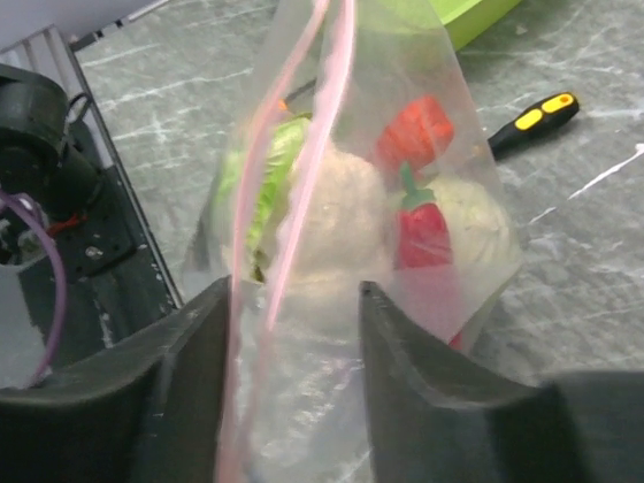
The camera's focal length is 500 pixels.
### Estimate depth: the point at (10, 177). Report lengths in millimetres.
410 millimetres

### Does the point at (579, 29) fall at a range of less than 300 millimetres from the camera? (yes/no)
No

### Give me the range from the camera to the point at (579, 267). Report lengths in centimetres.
39.8 centimetres

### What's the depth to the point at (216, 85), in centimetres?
55.6 centimetres

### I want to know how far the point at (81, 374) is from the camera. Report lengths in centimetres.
7.8 centimetres

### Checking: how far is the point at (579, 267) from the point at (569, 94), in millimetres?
156 millimetres

